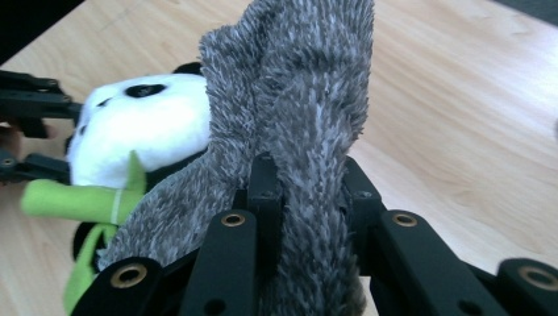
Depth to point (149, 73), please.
326 mm.
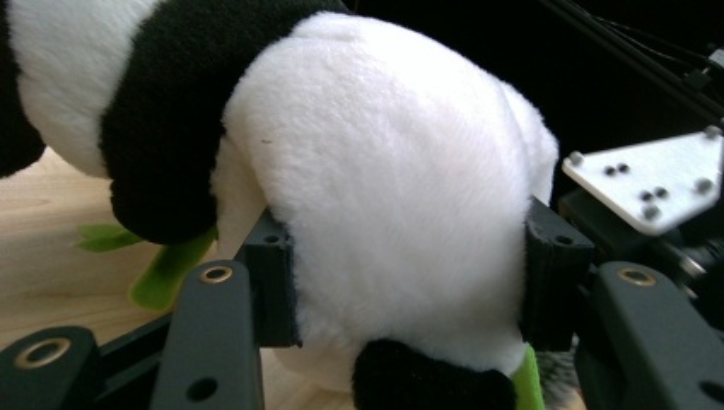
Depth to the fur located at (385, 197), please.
78 mm.
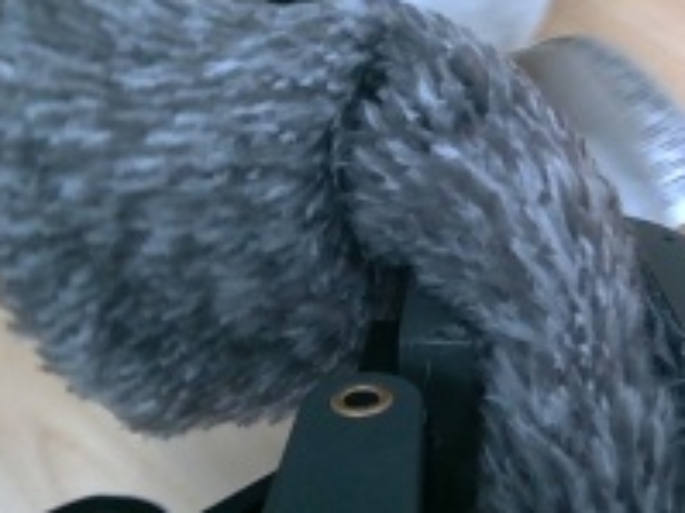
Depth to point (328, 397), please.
73 mm.
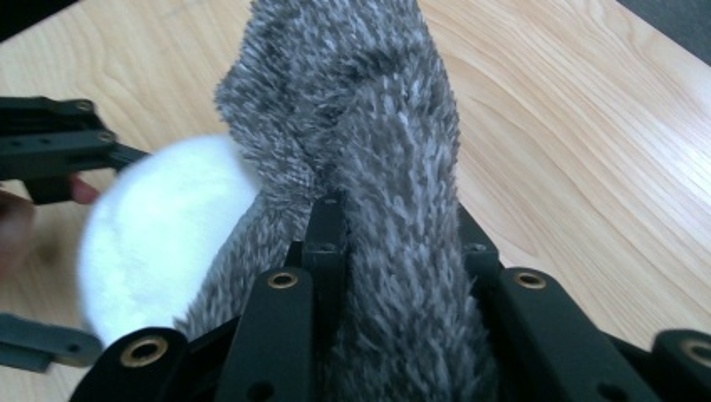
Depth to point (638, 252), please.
213 mm.
